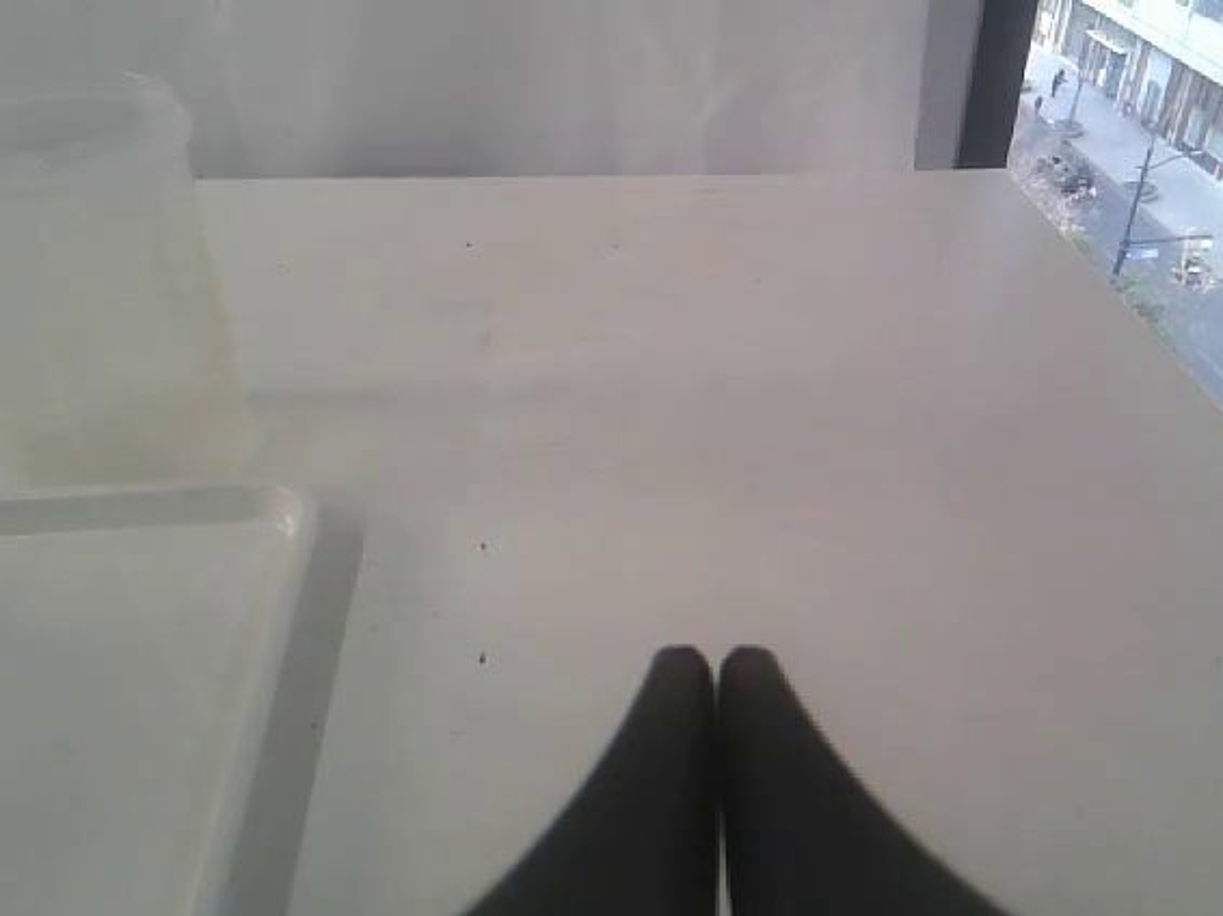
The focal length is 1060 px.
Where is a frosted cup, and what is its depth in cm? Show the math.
Pixel: (117, 357)
Opposite edges: (115, 87), (127, 480)
Size in the image = √((127 − 115)² + (480 − 87)²) = 393 px
True size ≈ 15.0 cm
Distance from the camera = focal length × true size / size in the image = 1060 × 15.0 / 393 = 40.5 cm
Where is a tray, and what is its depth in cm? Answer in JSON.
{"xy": [145, 599], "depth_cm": 38.0}
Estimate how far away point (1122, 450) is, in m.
0.48
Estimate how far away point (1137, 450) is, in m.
0.48
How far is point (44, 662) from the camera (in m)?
0.35
